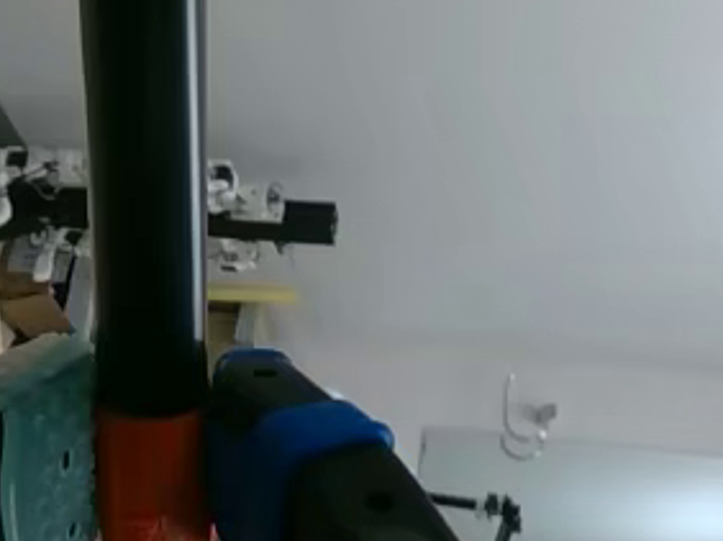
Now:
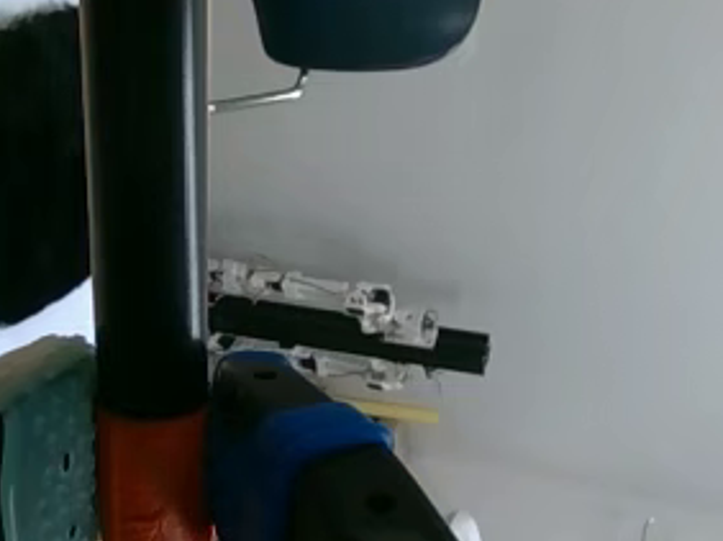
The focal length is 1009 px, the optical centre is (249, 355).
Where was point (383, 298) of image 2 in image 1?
[225, 174]
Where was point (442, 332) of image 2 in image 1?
[288, 204]
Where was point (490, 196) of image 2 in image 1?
[323, 58]
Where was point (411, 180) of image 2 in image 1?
[242, 48]
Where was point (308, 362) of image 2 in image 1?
hidden
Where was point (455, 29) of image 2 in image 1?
out of view
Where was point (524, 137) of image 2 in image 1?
out of view
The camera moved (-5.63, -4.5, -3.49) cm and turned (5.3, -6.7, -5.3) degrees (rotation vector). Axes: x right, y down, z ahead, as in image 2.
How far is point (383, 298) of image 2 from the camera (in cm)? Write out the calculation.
In image 1: (225, 174)
Lens distortion: small
With the camera's turn undone = (225, 174) rotated by (-5.3, 6.7, 5.3) degrees = (355, 272)
Parallax in x = 355 - 383 = -28 px
Pixels from centre = 355 - 249 = 106 px
Depth = (focal length * move right - pixels from centre * move ahead) / parallax = (1009 * (-5.63) - 106 * (-3.49)) / (-28) = (-5680.67 - (-369.94)) / (-28) = -5310.73 / (-28) = 189.7 cm
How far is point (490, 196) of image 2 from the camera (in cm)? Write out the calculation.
In image 1: (323, 58)
Lens distortion: small
With the camera's turn undone = (323, 58) rotated by (-5.3, 6.7, 5.3) degrees = (463, 166)
Parallax in y = 166 - 196 = -30 px
Pixels from centre = 166 - 355 = -189 px
Depth = (focal length * move down - pixels from centre * move ahead) / parallax = (1009 * (-4.5) - (-189) * (-3.49)) / (-30) = (-4540.5 - 659.61) / (-30) = -5200.11 / (-30) = 173.3 cm
